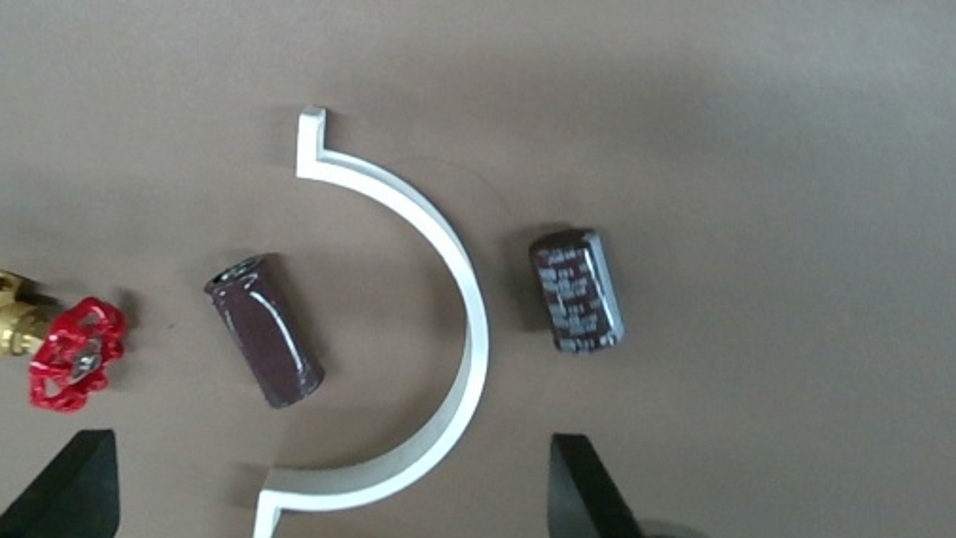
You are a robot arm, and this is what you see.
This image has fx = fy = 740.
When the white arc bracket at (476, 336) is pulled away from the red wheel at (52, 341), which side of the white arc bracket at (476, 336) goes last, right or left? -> Left
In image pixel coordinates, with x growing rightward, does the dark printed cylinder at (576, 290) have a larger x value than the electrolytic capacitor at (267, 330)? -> Yes
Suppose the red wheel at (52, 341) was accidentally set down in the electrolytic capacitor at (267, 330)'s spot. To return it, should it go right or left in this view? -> Left
